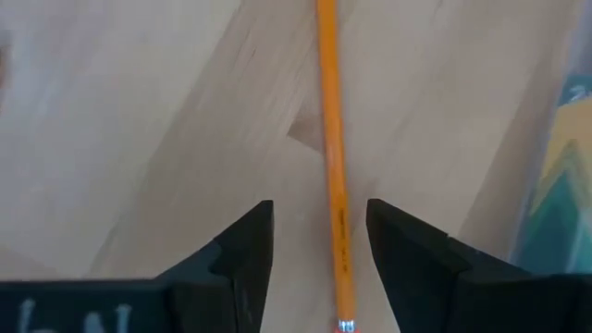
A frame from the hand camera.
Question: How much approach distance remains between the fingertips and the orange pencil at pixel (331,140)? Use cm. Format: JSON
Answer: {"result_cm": 3.4}

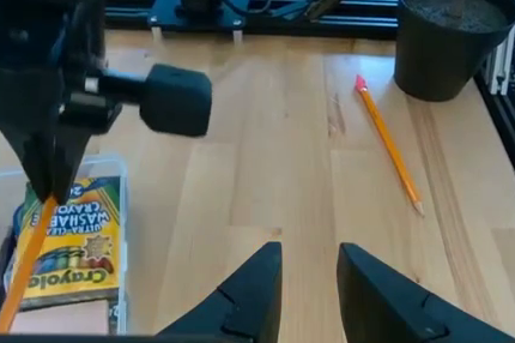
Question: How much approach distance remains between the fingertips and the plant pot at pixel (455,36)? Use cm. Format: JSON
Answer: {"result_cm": 30.1}

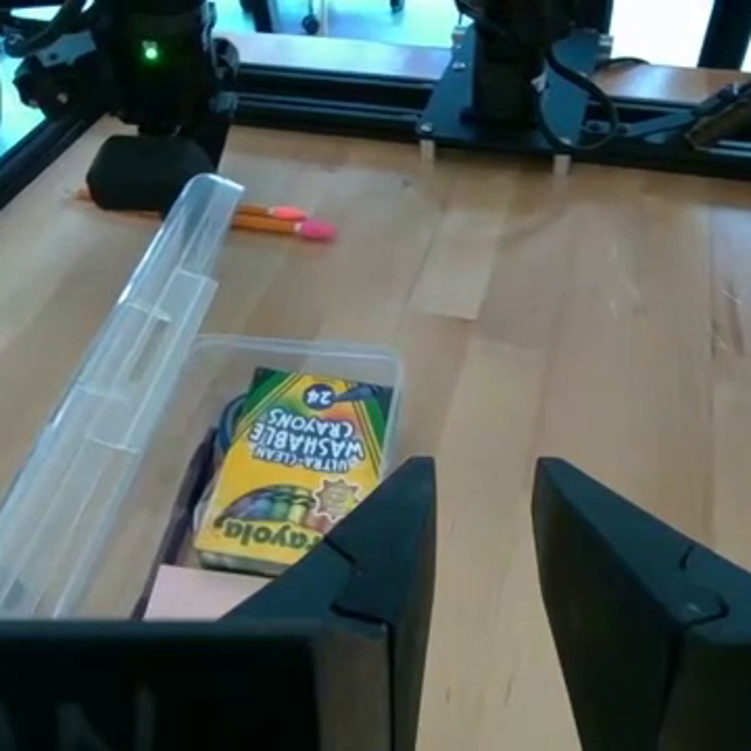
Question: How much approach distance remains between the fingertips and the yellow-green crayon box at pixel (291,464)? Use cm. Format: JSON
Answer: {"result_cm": 17.9}

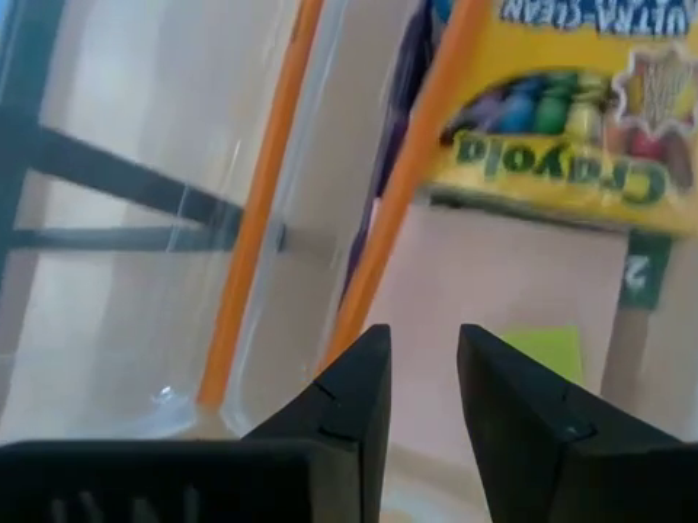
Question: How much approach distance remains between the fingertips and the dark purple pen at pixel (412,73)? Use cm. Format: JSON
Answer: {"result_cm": 10.0}

